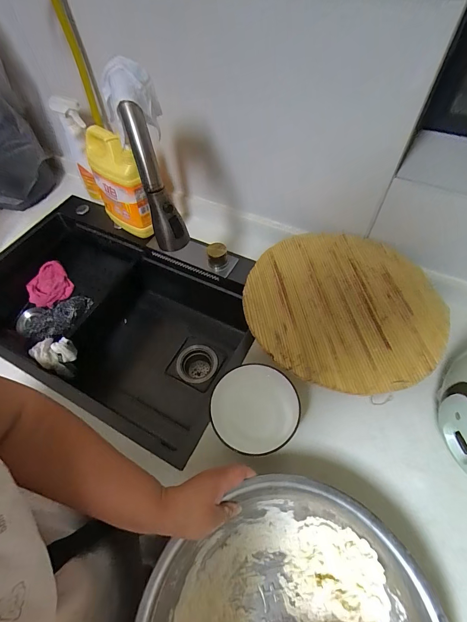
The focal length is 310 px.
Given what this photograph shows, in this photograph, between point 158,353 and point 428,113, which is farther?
point 158,353

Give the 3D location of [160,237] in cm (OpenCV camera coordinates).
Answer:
(-11.3, -11.4, 47.6)

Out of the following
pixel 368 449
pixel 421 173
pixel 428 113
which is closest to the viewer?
pixel 368 449

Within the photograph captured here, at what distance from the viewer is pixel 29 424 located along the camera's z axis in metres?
0.317

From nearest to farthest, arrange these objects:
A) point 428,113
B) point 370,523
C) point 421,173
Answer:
point 370,523 → point 421,173 → point 428,113

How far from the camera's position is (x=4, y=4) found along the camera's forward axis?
66.0cm

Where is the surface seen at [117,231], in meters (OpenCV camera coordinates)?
(-0.311, -0.212, 0.819)

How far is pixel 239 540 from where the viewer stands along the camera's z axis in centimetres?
42.7

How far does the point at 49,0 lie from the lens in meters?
0.569

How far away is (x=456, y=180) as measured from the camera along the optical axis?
556mm

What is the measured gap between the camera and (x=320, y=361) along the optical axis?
484 millimetres

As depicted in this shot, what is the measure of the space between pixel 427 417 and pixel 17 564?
0.566 meters

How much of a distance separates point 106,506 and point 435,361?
1.631 ft

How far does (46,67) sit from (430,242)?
0.948 metres

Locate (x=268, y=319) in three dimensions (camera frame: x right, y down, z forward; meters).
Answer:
(0.061, 0.015, 0.534)

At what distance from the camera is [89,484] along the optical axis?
0.333 meters

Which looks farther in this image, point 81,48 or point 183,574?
point 81,48

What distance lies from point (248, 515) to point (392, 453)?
0.248 meters

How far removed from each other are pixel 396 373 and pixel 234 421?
26.2 cm

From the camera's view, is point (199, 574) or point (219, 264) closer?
point (199, 574)

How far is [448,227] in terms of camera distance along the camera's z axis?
574 millimetres

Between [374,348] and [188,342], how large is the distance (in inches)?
19.61

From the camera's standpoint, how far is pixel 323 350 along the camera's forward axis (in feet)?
1.631
